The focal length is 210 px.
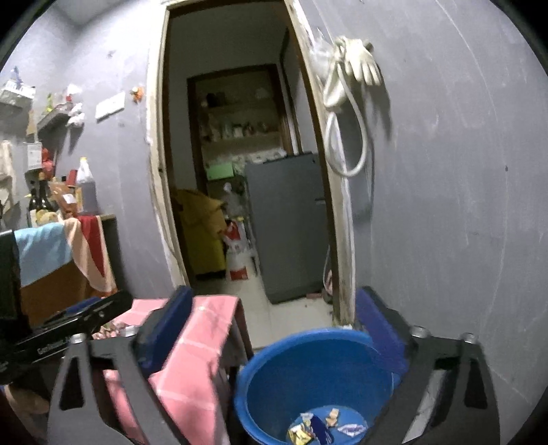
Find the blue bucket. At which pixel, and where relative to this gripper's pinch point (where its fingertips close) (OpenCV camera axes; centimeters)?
(267, 373), offset (-0.9, 24.2, 20.5)

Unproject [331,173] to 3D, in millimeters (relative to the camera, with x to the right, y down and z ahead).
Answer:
(239, -221, 805)

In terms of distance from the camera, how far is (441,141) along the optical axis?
1.157 feet

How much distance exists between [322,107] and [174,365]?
3.009 ft

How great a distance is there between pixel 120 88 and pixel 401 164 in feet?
3.859

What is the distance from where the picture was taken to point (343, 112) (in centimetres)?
70.2

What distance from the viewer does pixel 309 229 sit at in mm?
1182

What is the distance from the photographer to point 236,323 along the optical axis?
438 mm

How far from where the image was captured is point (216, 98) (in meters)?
1.827

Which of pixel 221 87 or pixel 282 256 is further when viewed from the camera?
pixel 221 87

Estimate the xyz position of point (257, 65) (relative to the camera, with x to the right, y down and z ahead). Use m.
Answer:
(-0.157, -1.729, 1.741)

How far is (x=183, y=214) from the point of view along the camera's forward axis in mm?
1633

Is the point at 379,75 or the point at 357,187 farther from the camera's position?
the point at 357,187

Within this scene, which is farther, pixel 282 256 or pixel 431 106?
pixel 282 256

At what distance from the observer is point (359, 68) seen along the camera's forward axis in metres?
0.454

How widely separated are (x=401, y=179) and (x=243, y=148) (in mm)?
1666

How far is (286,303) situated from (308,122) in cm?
130.0

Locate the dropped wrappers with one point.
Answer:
(322, 428)

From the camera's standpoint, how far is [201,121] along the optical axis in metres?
1.830
